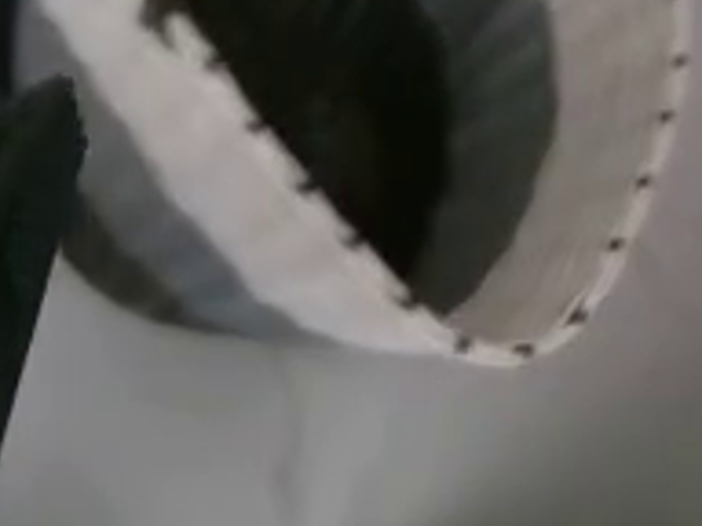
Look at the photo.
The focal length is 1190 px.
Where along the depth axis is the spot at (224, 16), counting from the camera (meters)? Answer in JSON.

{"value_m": 1.025}

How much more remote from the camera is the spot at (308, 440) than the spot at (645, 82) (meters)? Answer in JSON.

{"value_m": 0.341}

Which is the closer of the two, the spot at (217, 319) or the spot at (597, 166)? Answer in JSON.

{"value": "spot at (597, 166)"}

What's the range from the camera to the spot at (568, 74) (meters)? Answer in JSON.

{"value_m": 0.775}

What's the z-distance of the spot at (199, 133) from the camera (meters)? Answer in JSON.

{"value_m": 0.601}

